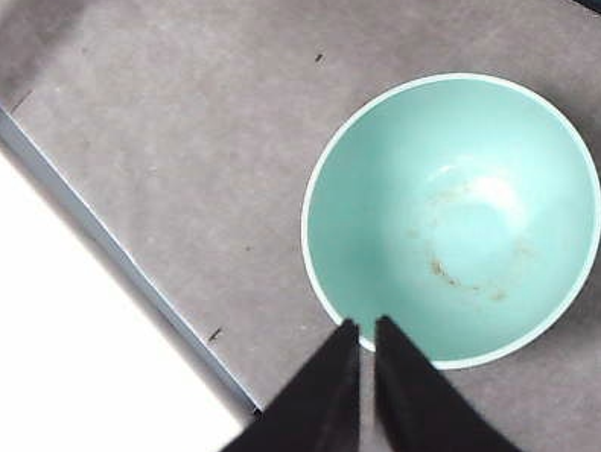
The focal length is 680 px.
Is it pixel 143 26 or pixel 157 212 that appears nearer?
pixel 157 212

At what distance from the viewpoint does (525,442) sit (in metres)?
0.282

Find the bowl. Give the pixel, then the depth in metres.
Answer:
(451, 215), 0.319 metres

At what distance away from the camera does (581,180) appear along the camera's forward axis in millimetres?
247

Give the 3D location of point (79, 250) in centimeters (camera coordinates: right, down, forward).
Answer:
(-12.5, 1.3, 40.7)

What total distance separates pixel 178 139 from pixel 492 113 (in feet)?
0.623

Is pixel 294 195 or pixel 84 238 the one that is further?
pixel 84 238

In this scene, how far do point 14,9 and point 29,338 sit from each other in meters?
0.236

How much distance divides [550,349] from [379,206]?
3.81 inches

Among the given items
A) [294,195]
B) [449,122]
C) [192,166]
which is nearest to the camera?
[449,122]

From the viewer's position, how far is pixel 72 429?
374 millimetres

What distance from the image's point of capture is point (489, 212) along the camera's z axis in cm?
31.2

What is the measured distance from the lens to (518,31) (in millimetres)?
329

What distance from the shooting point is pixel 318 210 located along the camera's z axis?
28.4 cm

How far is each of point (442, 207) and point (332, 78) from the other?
0.099m

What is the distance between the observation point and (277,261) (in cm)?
35.2

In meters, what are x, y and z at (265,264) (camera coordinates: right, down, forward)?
(-0.018, 0.019, 0.354)

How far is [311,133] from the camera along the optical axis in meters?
0.364
